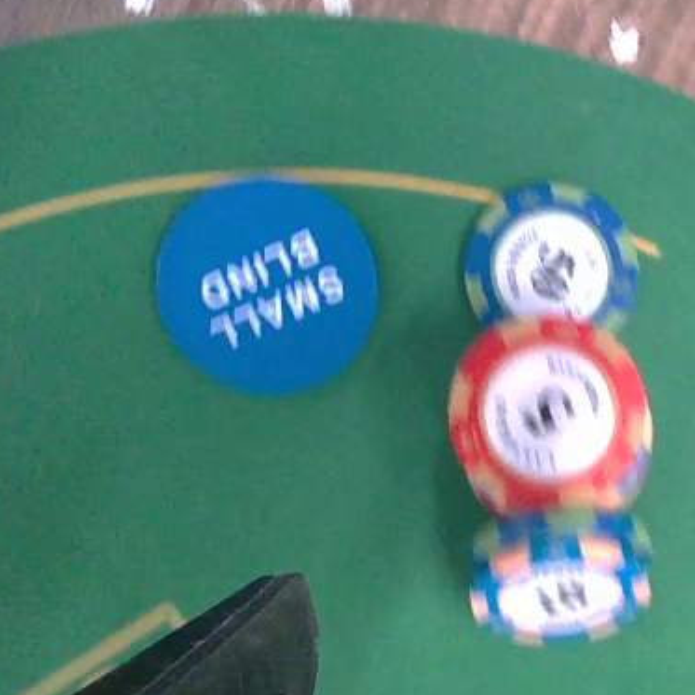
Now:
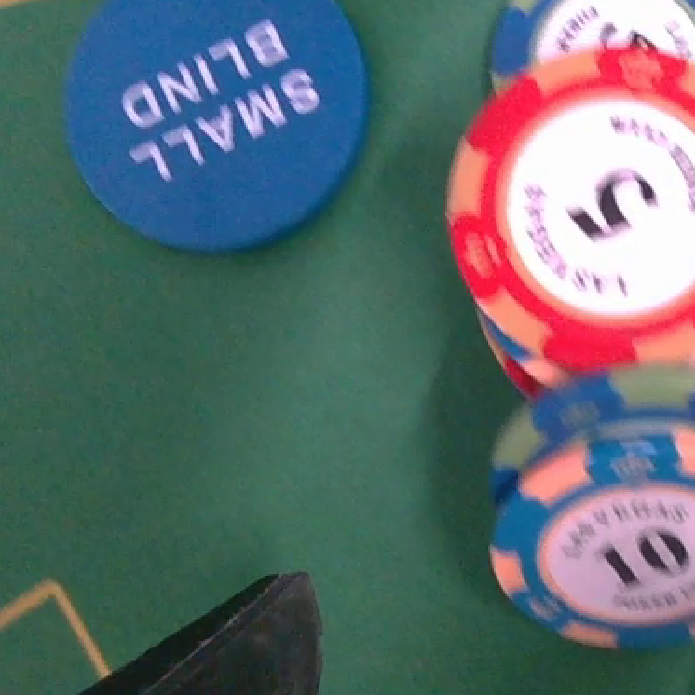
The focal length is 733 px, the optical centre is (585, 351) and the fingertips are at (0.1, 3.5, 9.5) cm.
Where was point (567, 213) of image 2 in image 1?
[521, 419]
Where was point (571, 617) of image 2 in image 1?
[517, 632]
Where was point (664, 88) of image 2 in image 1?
[581, 344]
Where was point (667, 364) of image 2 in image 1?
[577, 502]
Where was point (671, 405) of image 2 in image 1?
[578, 525]
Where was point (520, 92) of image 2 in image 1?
[493, 343]
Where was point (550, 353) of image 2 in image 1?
[508, 496]
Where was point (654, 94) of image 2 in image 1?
[575, 347]
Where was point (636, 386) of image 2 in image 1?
[558, 518]
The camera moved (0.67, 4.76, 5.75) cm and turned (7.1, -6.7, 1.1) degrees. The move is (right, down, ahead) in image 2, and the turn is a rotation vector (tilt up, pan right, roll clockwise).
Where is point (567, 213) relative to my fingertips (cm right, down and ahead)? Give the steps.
In image 1: (521, 419)
Lens distortion: small
With the camera's turn undone = (521, 419) rotated by (-7.1, 6.7, -1.1) degrees = (609, 512)
Parallax in y = 512 − 213 = 299 px
Pixels from centre = 512 − 351 = 161 px
Depth = (focal length × move down − pixels from centre × move ahead) ÷ parallax = (733 × 4.76 − 161 × 5.75) ÷ 299 = (3489.08 − 925.75) ÷ 299 = 2563.33 ÷ 299 = 8.6 cm
Right of the camera = (x − centre x) × depth ÷ focal length = (567 − 585) × 8.6 ÷ 733 = -0.2 cm
Down from the camera = (y − centre y) × depth ÷ focal length = (213 − 351) × 8.6 ÷ 733 = -1.6 cm
From the fingertips = (right, down, depth) − fingertips = (-0.2, -1.6, 8.6) − (0.1, 3.5, 9.5) = (-0.3, -5.1, -0.9) cm
Between the fingers? no
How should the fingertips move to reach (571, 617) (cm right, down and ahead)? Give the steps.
In image 1: (517, 632)
Lens distortion: small
With the camera's turn undone = (517, 632) rotated by (-7.1, 6.7, -1.1) degrees = (608, 741)
Parallax in y = 741 − 617 = 124 px
Pixels from centre = 741 − 351 = 390 px
Depth = (focal length × move down − pixels from centre × move ahead) ÷ parallax = (733 × 4.76 − 390 × 5.75) ÷ 124 = (3489.08 − 2242.5) ÷ 124 = 1246.58 ÷ 124 = 10.1 cm
Right of the camera = (x − centre x) × depth ÷ focal length = (571 − 585) × 10.1 ÷ 733 = -0.2 cm
Down from the camera = (y − centre y) × depth ÷ focal length = (617 − 351) × 10.1 ÷ 733 = 3.7 cm
From the fingertips = (right, down, depth) − fingertips = (-0.2, 3.7, 10.1) − (0.1, 3.5, 9.5) = (-0.3, 0.2, 0.6) cm
Between the fingers? yes
